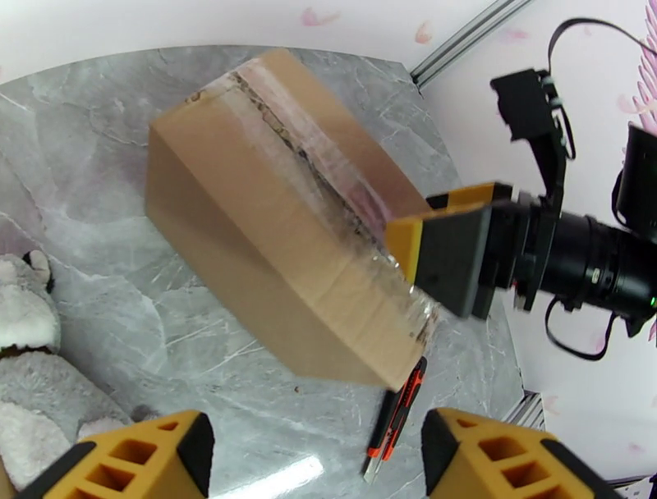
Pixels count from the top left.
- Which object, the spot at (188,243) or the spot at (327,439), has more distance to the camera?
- the spot at (327,439)
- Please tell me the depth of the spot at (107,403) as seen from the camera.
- 206 mm
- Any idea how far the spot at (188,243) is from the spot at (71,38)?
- 320 mm
